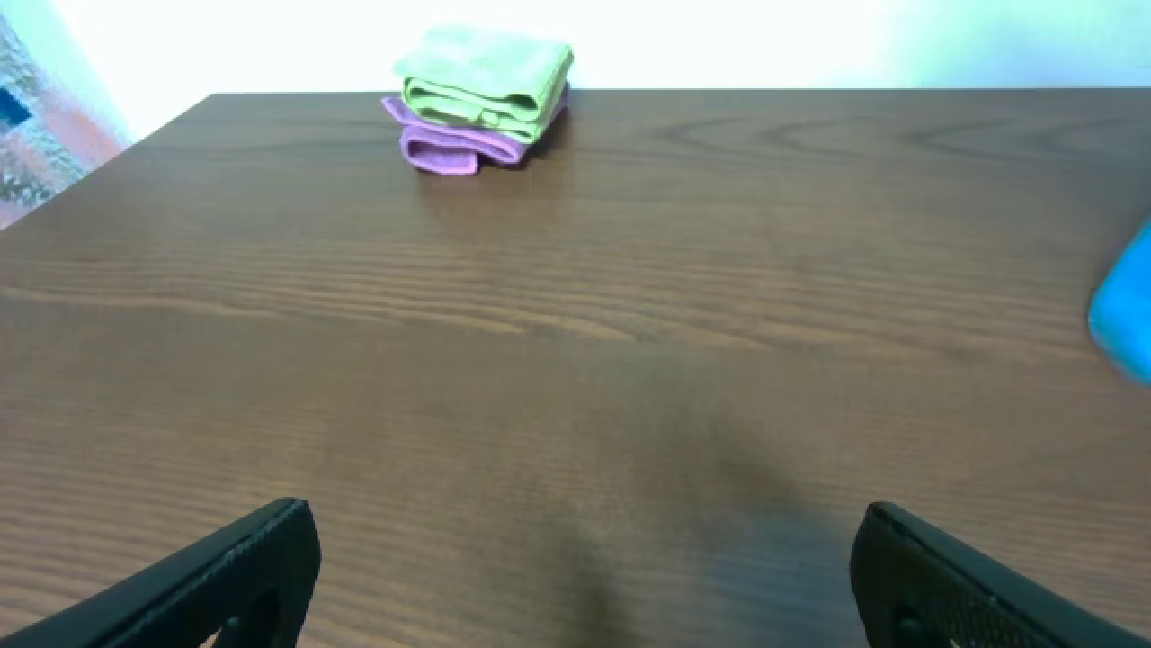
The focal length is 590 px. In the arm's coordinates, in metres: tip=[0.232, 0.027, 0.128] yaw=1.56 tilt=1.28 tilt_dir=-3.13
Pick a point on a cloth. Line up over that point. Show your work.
Cloth: at (486, 74)
Spot straight below the gripper: below the image
Offset right in the image ≈ -0.081 m
Offset up in the image ≈ 0.420 m
Image right, in the arm's axes = (cos(yaw), sin(yaw)) = (cos(1.56), sin(1.56)) = (0.011, 1.000)
Image up, in the arm's axes = (-sin(yaw), cos(yaw)) = (-1.000, 0.011)
Move = offset right · image right + offset up · image up = -0.081 · (0.011, 1.000) + 0.420 · (-1.000, 0.011) = (-0.421, -0.076) m
Target = tip + move = (0.232, 0.027) + (-0.421, -0.076) = (-0.189, -0.049) m
Length of the move = √((-0.421)² + (-0.076)²) = 0.428 m
Lined up before moving (within 0.02 m)? 0.428 ≥ 0.02, so no
